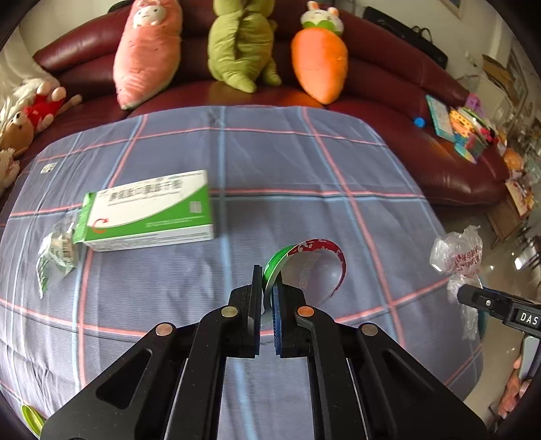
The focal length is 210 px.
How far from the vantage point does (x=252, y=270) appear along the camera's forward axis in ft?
0.654

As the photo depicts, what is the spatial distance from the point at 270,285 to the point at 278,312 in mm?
21

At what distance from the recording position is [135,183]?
0.200m

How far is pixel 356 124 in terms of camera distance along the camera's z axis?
428 mm

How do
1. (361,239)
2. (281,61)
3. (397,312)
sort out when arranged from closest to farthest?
(397,312) → (361,239) → (281,61)

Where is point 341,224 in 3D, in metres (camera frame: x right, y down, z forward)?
(0.096, 0.005, 0.249)

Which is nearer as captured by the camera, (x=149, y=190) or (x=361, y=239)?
(x=149, y=190)

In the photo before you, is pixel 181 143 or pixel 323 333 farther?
pixel 181 143

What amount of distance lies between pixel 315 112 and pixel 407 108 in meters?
0.922

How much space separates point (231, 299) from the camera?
9.0 centimetres

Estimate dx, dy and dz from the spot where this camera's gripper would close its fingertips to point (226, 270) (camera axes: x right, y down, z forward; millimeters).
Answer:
(-37, 14, 65)

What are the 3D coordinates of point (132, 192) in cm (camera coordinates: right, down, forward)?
(-14.4, -3.0, 19.3)

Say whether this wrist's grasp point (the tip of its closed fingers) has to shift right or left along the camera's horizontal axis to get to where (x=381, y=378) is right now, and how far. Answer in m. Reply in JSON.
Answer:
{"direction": "right", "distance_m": 0.035}

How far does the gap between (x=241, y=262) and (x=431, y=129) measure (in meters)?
1.377

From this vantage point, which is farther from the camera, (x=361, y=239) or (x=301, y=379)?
(x=361, y=239)

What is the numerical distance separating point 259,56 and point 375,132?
0.446 meters

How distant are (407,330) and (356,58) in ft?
3.528

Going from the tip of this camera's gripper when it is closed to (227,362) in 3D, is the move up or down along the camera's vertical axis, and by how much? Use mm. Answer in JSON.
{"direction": "down", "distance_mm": 87}

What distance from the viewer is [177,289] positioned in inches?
6.95

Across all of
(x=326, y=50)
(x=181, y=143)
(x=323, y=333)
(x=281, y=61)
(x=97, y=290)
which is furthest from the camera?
(x=281, y=61)

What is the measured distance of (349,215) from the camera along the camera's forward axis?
25.8cm

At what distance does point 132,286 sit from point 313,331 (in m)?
0.182

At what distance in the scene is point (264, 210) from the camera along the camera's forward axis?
243 millimetres

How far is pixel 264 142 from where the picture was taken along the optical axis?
1.063 feet

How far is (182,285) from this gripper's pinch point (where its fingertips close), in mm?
96

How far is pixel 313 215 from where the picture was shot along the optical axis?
0.250 m

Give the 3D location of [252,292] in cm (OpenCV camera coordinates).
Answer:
(-0.6, 3.3, 9.1)
